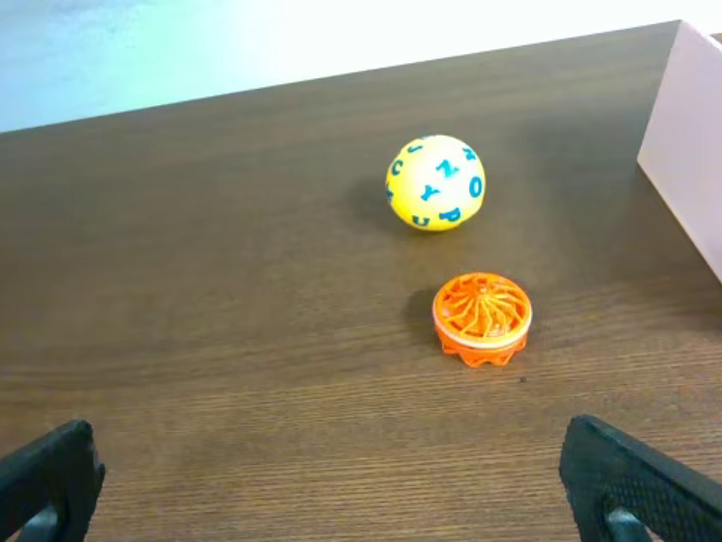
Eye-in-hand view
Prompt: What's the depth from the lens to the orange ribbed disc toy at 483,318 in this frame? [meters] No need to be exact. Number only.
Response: 0.26

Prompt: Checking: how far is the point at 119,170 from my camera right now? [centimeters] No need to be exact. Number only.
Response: 48

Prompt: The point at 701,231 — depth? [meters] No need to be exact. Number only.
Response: 0.31

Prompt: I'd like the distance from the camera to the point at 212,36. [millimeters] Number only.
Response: 546

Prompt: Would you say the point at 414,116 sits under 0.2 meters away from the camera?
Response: No.

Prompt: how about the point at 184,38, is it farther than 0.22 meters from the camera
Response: Yes.

